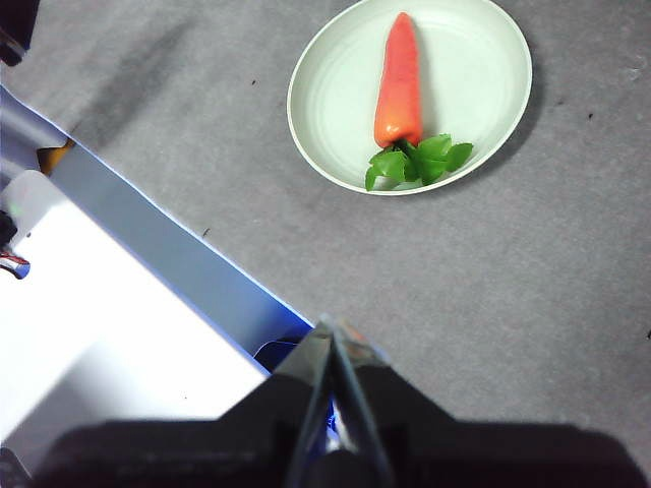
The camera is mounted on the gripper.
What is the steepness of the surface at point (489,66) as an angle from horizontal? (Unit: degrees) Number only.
22
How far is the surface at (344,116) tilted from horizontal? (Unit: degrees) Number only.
2
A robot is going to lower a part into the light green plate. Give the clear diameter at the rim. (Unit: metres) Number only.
0.194
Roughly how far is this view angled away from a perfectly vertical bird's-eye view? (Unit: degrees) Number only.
24
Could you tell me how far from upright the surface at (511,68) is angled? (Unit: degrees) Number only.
48
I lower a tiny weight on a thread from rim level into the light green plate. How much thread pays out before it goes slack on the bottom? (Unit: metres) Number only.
0.024
